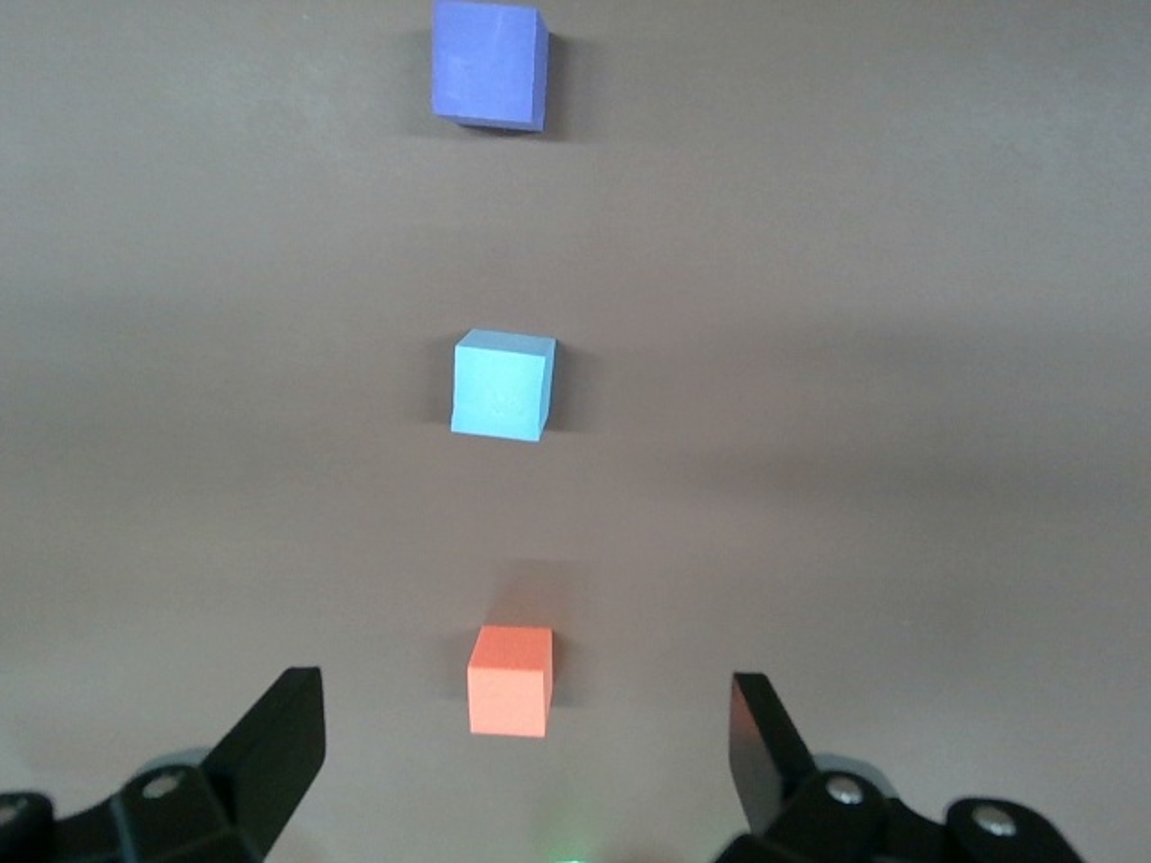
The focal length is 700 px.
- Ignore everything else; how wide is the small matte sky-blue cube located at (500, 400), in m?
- 0.062 meters
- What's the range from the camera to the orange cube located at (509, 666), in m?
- 0.549 meters
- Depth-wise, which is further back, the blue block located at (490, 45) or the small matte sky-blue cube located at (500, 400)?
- The small matte sky-blue cube
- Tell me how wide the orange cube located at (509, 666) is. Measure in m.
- 0.065 meters
